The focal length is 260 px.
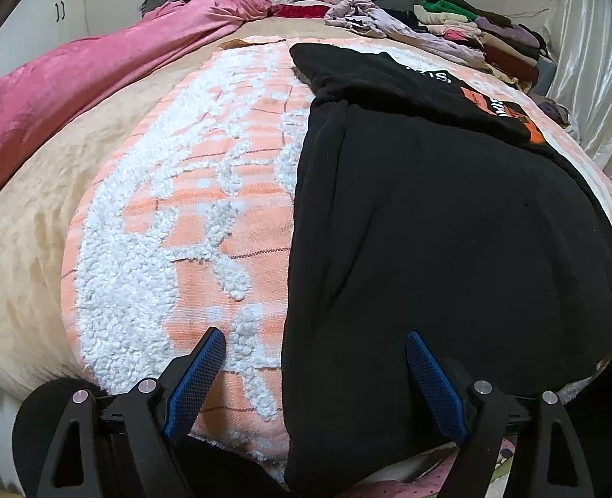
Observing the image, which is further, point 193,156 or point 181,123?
point 181,123

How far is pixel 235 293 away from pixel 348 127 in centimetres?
13.6

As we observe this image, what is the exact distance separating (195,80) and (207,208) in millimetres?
268

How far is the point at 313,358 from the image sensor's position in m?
0.099

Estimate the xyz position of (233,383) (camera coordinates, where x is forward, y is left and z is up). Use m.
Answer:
(0.101, 0.032, -0.058)

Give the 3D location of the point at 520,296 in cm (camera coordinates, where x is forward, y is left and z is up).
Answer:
(11.5, -12.5, -2.6)

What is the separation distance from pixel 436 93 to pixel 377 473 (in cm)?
33.3

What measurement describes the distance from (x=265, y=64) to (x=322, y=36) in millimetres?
449

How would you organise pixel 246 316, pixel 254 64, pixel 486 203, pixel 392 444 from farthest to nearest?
pixel 254 64
pixel 486 203
pixel 246 316
pixel 392 444

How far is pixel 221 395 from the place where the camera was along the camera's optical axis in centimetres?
9.8

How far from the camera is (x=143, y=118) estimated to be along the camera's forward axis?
0.222 metres

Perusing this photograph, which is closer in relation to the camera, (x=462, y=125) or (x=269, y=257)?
(x=269, y=257)

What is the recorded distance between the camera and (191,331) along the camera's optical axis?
0.109 meters

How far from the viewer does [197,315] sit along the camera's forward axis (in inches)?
4.43

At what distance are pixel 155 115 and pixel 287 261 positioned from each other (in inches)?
9.20

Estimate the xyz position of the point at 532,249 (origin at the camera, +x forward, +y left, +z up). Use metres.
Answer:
(0.132, -0.156, 0.002)

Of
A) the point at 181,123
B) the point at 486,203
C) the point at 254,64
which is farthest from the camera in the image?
the point at 254,64

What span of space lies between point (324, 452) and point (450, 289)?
0.311 ft

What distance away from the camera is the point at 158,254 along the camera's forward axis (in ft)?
0.405

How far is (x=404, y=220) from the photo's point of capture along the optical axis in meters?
0.133

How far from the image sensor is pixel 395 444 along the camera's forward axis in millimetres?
79

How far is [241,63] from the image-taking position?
332 millimetres

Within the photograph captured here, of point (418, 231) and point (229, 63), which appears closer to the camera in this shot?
point (418, 231)
